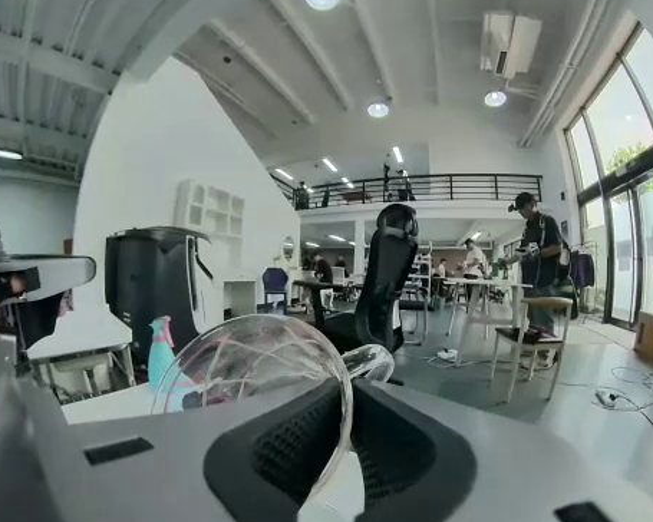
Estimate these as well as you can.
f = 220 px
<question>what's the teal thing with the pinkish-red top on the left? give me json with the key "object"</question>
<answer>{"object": "spray bottle"}</answer>
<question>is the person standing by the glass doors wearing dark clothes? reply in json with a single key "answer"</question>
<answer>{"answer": "yes"}</answer>
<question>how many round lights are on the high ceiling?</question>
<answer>there are three round lights up there.</answer>
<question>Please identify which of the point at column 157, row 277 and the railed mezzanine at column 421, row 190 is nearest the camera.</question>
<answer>point at column 157, row 277</answer>
